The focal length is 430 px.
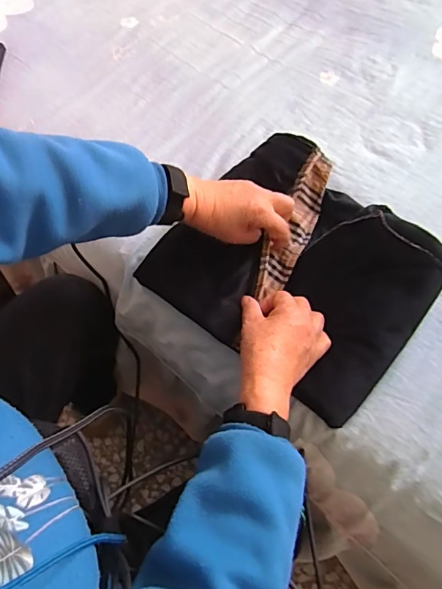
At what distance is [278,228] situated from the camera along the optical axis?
1.572ft

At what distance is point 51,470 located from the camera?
31.5cm

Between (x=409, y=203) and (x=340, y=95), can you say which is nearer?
(x=409, y=203)

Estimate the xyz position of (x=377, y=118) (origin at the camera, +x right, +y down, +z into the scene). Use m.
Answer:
(0.247, -0.277, 0.666)

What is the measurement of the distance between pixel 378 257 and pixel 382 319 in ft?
0.217

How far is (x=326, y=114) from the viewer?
0.672m

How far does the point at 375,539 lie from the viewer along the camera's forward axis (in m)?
0.459

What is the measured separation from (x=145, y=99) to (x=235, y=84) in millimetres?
154

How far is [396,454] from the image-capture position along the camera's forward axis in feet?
1.424

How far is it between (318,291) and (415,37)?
593 millimetres

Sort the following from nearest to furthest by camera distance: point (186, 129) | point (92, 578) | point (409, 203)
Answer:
point (92, 578)
point (409, 203)
point (186, 129)

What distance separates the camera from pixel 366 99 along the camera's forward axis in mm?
687

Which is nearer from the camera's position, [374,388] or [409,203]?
[374,388]

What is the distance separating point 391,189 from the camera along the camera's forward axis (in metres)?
0.591

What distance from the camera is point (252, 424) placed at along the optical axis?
364 mm

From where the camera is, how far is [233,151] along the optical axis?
0.638 m

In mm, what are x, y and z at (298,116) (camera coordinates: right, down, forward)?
(123, -280, 669)

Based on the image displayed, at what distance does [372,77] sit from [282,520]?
2.286 feet

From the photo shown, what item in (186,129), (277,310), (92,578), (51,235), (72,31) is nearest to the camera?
(92,578)

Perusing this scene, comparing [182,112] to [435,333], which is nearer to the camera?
[435,333]

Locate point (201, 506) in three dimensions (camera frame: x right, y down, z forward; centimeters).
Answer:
(-1.5, 16.0, 32.7)

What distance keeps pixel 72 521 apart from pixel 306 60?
0.769 m

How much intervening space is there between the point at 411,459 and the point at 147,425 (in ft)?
2.061
